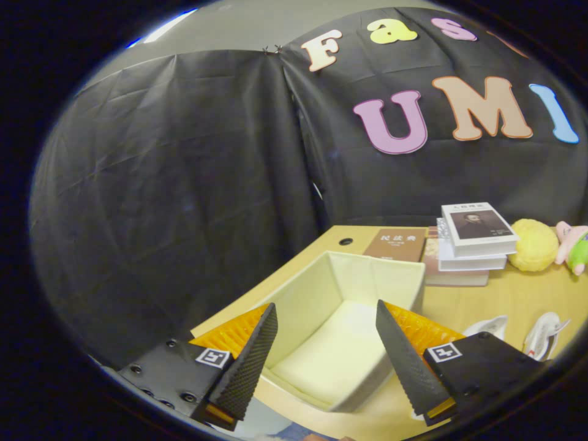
<question>70 centimeters: is the open storage box at pixel <334, 330> farther than that from the camera?
1. Yes
2. No</question>
<answer>2</answer>
<question>What's the camera depth reading for the spot at <339, 149>?
1. 130.2 centimeters
2. 91.4 centimeters</question>
<answer>2</answer>
<question>What's the distance from my viewpoint to the spot at <193, 138>?
1. 132.6 centimeters
2. 63.7 centimeters</question>
<answer>2</answer>
<question>distance from camera to the spot at <340, 173>?
1. 48.9 centimeters
2. 96.0 centimeters</question>
<answer>2</answer>
<question>Distance of the spot at <343, 307> from the lens?
1. 22.4 centimeters
2. 13.8 centimeters
3. 36.4 centimeters
4. 59.0 centimeters</question>
<answer>3</answer>
<question>Can you estimate how far the spot at <340, 173> is from the spot at <202, 152>?
1. 65.1 centimeters
2. 40.5 centimeters</question>
<answer>1</answer>
